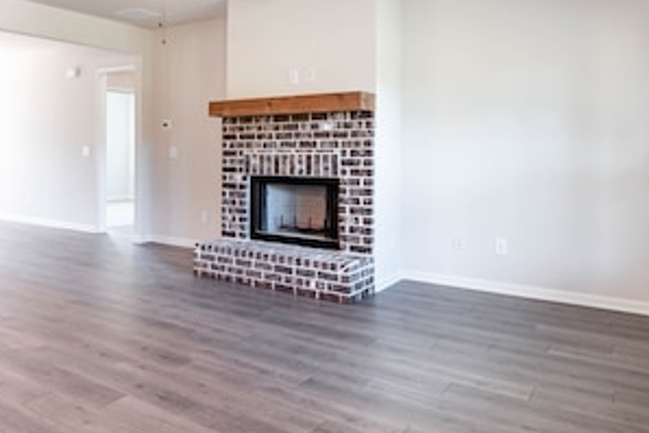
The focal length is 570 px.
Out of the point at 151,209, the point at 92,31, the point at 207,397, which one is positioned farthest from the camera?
the point at 151,209

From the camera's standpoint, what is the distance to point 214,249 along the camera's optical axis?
5.19 metres

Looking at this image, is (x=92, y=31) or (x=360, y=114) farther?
(x=92, y=31)

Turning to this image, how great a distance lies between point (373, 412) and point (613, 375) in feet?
4.69

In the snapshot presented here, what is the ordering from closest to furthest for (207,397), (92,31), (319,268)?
(207,397) < (319,268) < (92,31)

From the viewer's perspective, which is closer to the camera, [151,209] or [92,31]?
[92,31]

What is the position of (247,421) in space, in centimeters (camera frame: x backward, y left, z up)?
(-261, 37, -89)

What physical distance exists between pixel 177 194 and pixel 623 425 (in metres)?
5.05

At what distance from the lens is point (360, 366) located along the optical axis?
10.9 ft

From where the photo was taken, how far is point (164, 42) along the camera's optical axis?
21.8 feet

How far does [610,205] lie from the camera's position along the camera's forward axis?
4647 millimetres

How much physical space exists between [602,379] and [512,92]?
232 centimetres

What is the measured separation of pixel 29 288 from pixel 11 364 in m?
1.69

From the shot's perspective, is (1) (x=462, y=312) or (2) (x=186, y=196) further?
(2) (x=186, y=196)

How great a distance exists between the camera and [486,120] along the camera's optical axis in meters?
4.95

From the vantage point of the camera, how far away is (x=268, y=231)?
18.3ft

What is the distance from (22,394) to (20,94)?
265 inches

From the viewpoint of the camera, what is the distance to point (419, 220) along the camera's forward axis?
5335 millimetres

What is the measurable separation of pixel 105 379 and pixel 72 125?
5.57 meters

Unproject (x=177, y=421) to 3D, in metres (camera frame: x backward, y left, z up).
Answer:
(-2.55, 0.67, -0.89)

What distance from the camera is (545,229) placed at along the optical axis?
4.86 metres

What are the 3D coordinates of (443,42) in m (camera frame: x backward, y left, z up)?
(-5.05, -0.98, 1.52)

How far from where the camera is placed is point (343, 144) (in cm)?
496
